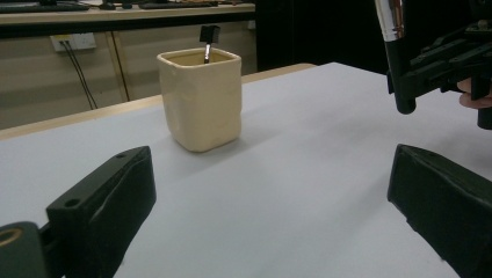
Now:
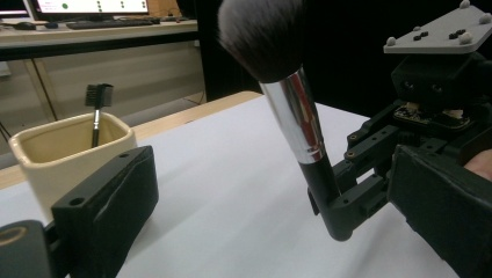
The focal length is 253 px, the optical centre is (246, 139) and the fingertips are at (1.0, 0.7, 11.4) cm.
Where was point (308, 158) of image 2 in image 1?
[391, 36]
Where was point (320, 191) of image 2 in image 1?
[396, 69]
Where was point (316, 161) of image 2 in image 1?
[396, 39]
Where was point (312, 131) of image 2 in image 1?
[397, 16]
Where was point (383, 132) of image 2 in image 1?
[452, 43]
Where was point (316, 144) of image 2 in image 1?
[398, 26]
